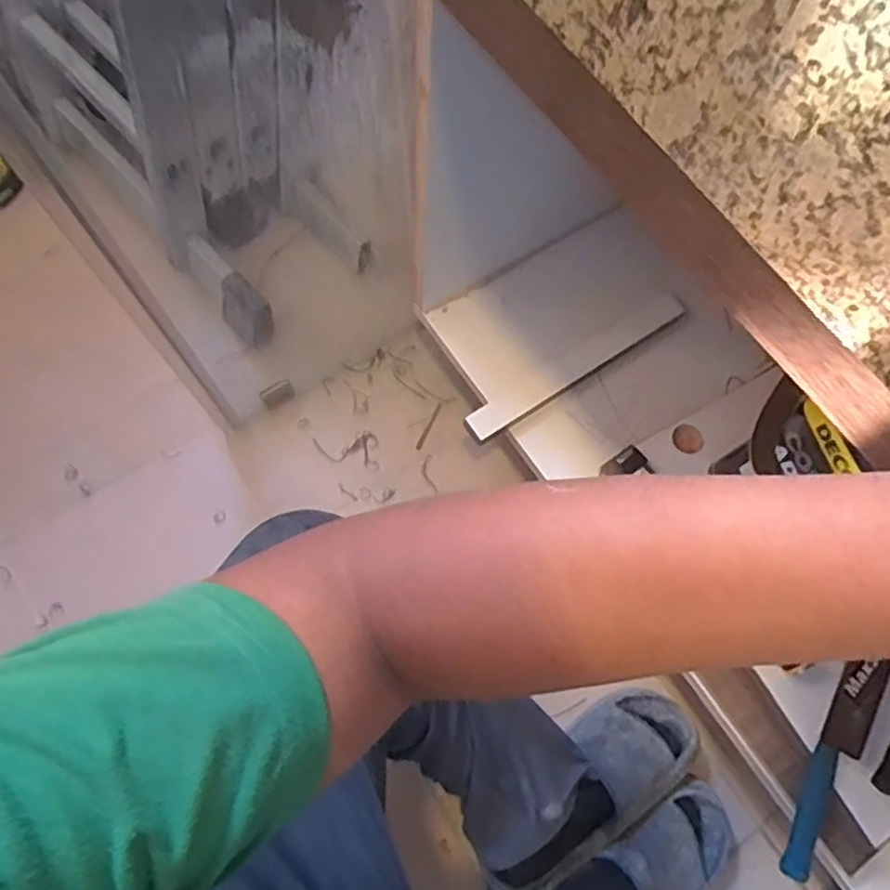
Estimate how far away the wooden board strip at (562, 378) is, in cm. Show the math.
Edge pixels: (469, 433), (679, 302)
True span ≈ 30.2 cm
Span in pixels = √((679 − 469)² + (433 − 302)²) = 248 px
Focal length ≈ 650 px
Distance = focal length × true span / span in pixels = 650 × 30.2 / 248 = 79.2 cm
